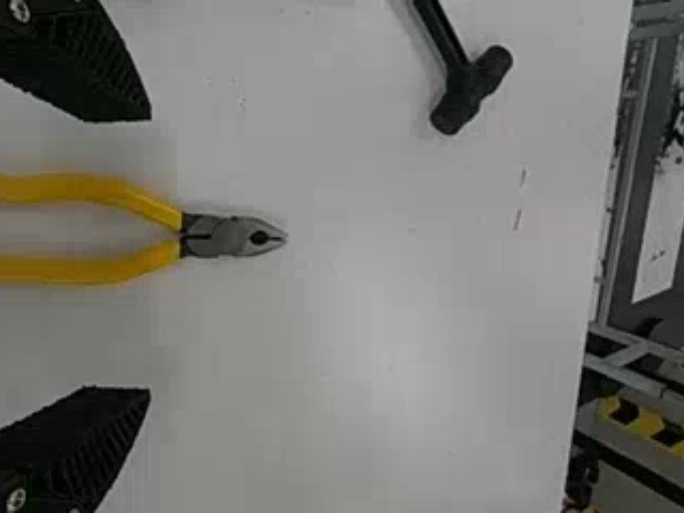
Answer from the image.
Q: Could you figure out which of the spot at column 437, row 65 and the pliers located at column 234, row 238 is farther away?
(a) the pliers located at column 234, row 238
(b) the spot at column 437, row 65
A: b
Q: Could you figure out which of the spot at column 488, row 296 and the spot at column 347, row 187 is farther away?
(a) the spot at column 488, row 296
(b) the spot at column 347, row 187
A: a
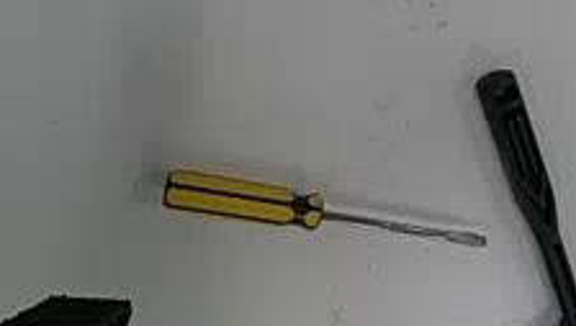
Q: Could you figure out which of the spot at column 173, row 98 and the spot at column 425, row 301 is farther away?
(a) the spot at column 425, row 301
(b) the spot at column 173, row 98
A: a
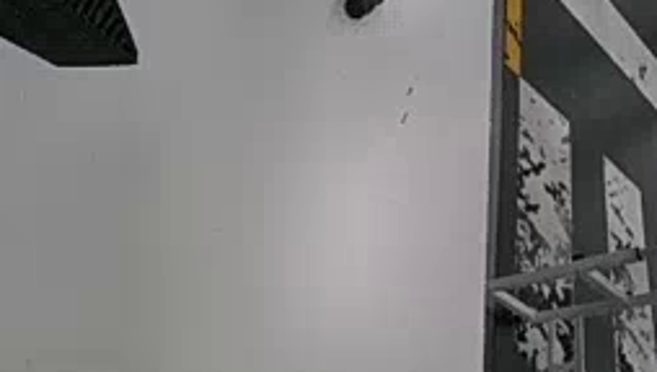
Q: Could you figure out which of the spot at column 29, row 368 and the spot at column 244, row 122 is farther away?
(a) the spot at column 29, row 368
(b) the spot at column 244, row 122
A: b
